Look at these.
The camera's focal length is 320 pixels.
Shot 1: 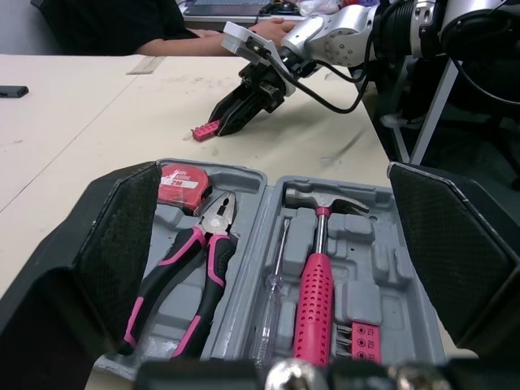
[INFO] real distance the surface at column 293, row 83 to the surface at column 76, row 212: 351 mm
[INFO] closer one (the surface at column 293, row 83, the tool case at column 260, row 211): the tool case at column 260, row 211
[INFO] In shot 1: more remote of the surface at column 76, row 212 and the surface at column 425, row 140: the surface at column 425, row 140
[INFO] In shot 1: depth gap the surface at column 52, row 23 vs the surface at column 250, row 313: 634 mm
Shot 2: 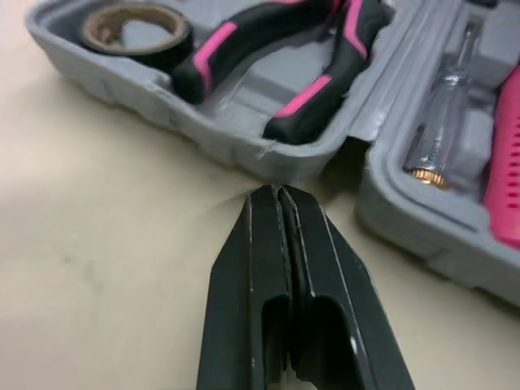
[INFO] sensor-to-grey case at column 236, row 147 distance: 95 mm
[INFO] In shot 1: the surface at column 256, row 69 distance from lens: 384 mm
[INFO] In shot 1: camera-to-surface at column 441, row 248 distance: 73 mm
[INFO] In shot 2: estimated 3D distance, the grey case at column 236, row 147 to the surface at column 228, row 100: 28 mm
